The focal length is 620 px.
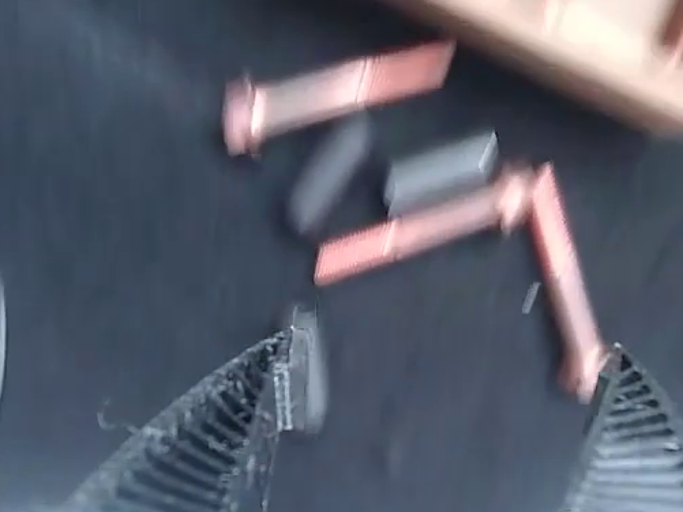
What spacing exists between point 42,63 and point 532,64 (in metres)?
0.16

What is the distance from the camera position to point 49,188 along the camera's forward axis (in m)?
0.22

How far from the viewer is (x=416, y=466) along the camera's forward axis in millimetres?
242

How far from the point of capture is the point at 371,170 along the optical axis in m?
0.22

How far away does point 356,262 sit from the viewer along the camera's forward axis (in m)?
0.22

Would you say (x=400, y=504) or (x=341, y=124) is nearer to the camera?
(x=341, y=124)

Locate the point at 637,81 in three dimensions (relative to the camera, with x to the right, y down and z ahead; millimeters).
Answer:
(82, -48, 173)

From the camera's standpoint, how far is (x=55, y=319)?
231mm

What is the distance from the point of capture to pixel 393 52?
208mm

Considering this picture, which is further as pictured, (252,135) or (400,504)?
(400,504)

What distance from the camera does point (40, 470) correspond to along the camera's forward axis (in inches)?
9.58

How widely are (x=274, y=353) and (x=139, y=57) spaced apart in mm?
131

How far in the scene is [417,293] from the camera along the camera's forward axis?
22.7cm

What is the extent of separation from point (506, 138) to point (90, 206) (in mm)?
149

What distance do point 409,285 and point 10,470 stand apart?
0.17 metres

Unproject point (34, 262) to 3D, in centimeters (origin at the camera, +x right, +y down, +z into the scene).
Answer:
(-11.2, 0.2, 22.6)

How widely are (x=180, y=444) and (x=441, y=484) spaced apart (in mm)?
171

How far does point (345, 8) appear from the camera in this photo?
204 millimetres

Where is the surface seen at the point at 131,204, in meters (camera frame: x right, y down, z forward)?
(-0.075, -0.018, 0.221)

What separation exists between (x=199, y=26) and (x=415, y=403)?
0.510ft
